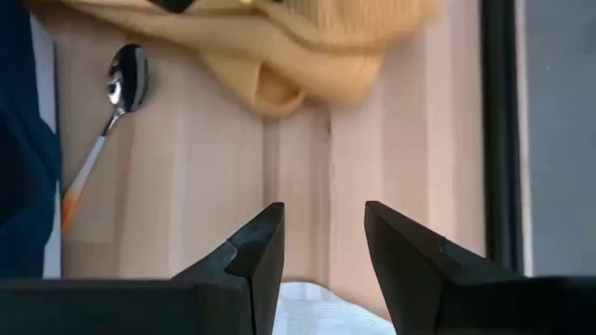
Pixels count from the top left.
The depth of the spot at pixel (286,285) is 25.5 centimetres.
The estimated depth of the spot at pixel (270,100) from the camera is 25.3 centimetres.
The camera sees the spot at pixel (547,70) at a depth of 29.4 centimetres.
